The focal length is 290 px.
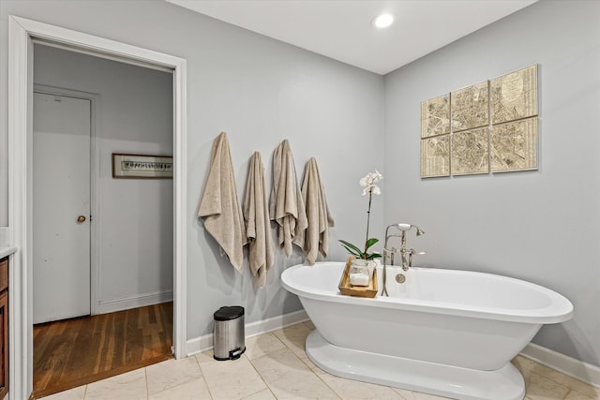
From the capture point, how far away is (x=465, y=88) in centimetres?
239

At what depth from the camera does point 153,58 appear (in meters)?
1.92

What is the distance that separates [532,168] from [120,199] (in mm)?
3504

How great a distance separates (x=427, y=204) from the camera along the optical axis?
271 cm

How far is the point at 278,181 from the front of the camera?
2369 millimetres

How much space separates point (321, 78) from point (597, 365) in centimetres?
283

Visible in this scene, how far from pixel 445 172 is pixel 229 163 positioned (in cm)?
184

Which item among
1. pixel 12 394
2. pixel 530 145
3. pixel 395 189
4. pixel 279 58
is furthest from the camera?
pixel 395 189

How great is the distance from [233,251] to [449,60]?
2.41m

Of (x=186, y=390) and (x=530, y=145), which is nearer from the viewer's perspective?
(x=186, y=390)

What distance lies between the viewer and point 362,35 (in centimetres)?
237

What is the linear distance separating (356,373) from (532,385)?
3.40 ft

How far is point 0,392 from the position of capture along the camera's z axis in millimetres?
1381

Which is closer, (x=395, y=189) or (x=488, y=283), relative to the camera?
(x=488, y=283)

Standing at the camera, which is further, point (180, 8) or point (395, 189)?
point (395, 189)

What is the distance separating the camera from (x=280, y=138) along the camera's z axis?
8.13 feet

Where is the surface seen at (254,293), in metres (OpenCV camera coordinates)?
(-0.37, 0.76, 2.38)

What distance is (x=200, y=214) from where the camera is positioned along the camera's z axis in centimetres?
204

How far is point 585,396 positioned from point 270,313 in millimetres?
2040

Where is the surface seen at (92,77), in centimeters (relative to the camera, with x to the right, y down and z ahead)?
(-195, -116, 275)

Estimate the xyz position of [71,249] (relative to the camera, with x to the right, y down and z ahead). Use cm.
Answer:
(-208, 45, 266)

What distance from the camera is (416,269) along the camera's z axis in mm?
2312

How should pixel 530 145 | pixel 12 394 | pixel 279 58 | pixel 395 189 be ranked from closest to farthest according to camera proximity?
1. pixel 12 394
2. pixel 530 145
3. pixel 279 58
4. pixel 395 189
